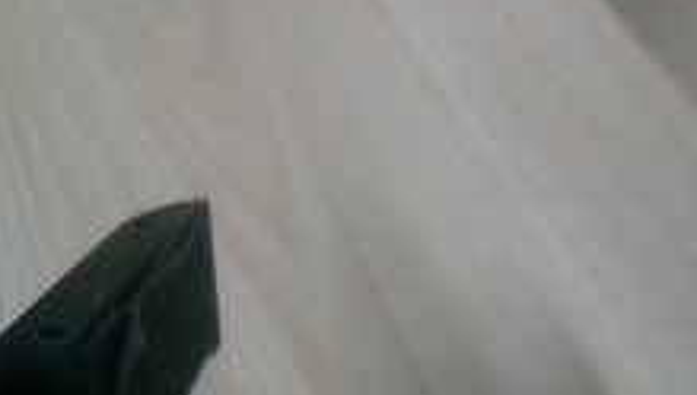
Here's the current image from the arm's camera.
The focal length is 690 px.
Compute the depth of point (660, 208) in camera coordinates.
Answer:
Approximately 14.4 cm
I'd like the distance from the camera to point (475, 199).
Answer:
Approximately 15.0 cm
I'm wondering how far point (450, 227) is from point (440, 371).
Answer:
Approximately 3.0 cm
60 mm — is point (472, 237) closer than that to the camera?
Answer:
No
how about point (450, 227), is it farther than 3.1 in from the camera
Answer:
Yes
